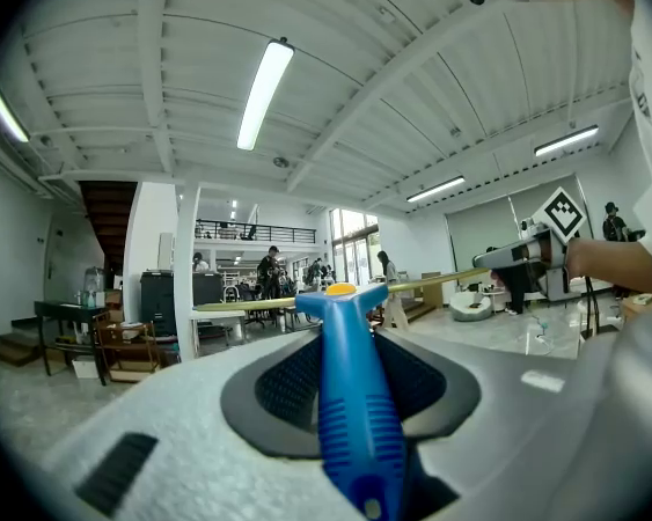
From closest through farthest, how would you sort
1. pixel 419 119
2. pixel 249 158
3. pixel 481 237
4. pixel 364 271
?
pixel 419 119 → pixel 249 158 → pixel 481 237 → pixel 364 271

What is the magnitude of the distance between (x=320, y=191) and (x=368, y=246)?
2.966 metres

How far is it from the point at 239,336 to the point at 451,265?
202.95 inches

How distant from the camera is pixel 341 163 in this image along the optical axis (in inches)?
99.92

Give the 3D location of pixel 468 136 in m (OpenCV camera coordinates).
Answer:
(1.995, -1.760, 1.650)

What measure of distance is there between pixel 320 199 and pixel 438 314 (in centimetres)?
387.1

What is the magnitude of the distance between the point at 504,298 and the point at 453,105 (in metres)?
3.736

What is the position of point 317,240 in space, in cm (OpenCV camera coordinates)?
(-30.3, -74.5, 642.6)

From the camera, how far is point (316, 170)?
2.703 metres

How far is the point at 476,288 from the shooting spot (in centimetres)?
355.8

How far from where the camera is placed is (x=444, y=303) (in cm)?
425.6

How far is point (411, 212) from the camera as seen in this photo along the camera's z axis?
197.43 inches

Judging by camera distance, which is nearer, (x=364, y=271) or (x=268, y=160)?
(x=268, y=160)

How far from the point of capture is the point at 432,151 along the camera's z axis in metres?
2.107

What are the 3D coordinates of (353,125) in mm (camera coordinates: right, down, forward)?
(303, -1617, 1735)

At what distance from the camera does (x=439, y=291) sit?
14.185ft

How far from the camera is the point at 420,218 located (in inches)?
187.75

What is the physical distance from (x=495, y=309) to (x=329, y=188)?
14.307ft

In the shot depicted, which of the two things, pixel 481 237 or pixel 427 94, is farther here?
pixel 481 237

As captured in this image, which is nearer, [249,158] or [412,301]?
[249,158]

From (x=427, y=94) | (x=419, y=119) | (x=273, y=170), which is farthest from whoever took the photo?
(x=273, y=170)

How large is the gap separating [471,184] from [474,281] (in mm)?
2549

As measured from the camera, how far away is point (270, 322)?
353.5 cm
